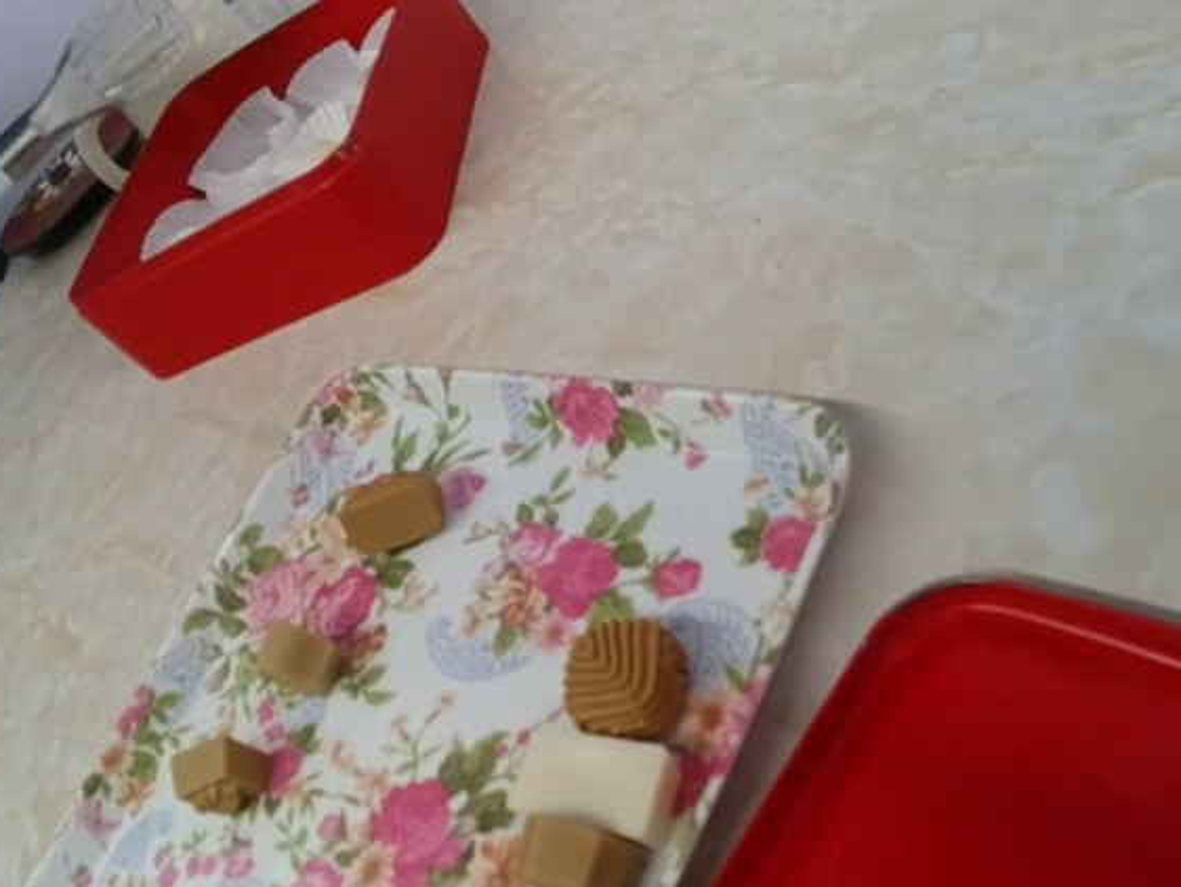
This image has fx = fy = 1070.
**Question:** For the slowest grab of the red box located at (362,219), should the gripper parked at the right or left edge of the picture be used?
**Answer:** right

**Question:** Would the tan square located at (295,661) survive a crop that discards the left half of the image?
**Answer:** no

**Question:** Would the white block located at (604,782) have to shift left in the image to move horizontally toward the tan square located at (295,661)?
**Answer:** yes

